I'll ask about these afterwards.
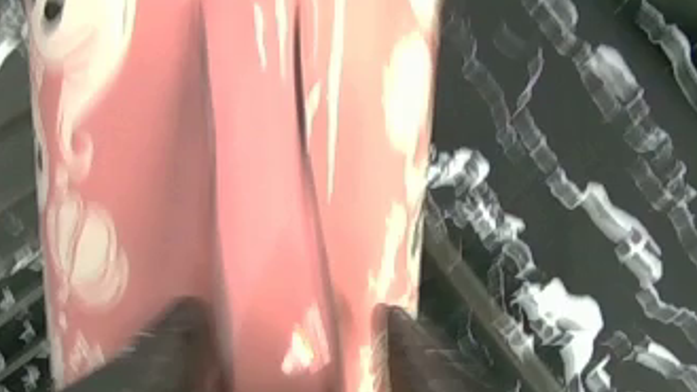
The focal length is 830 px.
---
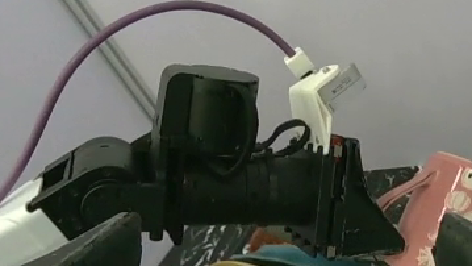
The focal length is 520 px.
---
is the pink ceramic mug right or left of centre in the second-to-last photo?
left
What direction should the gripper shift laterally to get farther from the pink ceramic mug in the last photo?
left
